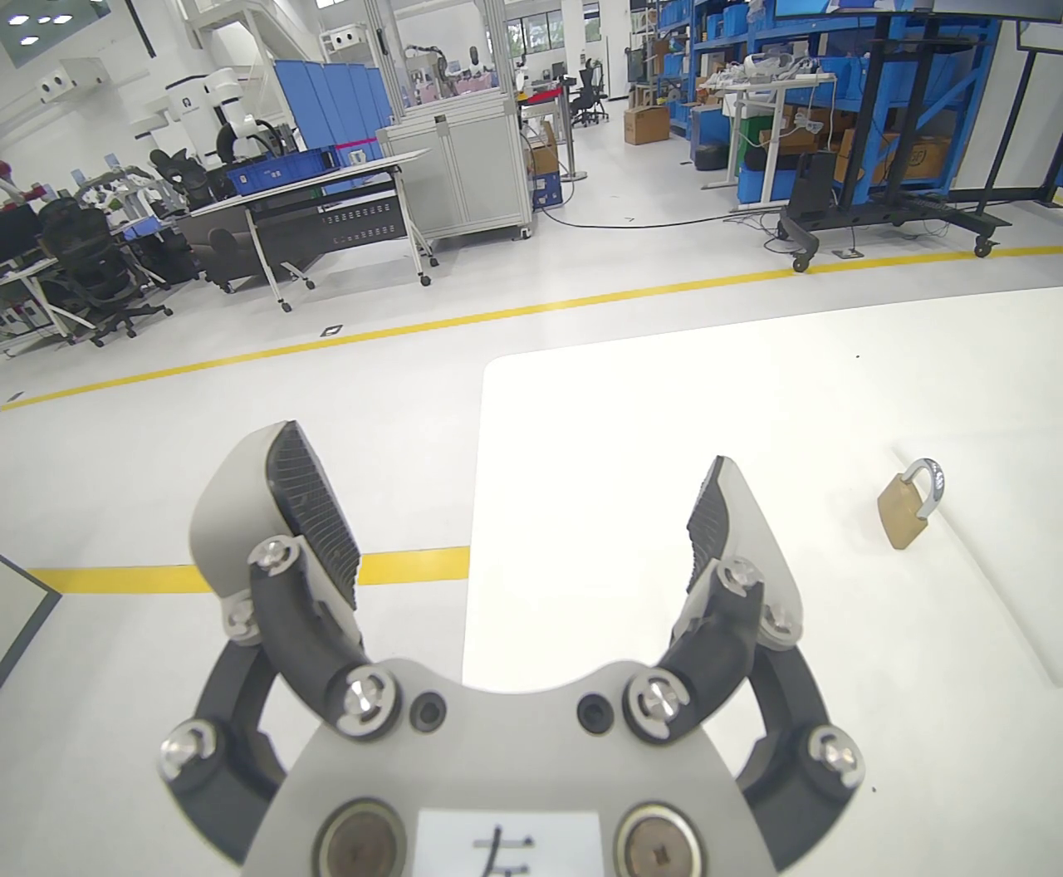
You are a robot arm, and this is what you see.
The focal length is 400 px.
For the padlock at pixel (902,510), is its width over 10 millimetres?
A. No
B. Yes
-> B
